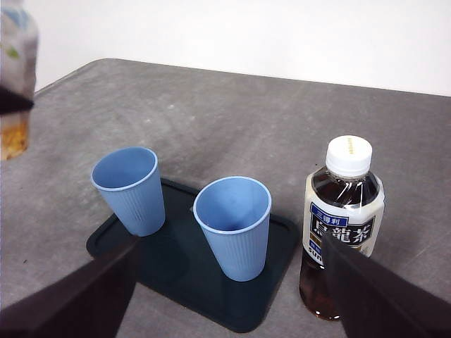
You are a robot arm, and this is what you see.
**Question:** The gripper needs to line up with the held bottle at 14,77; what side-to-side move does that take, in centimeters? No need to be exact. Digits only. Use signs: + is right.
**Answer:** -15

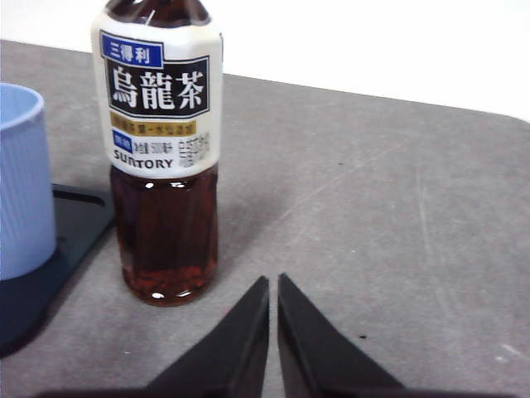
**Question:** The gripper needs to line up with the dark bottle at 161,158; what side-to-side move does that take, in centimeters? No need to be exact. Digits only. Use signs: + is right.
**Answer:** -6

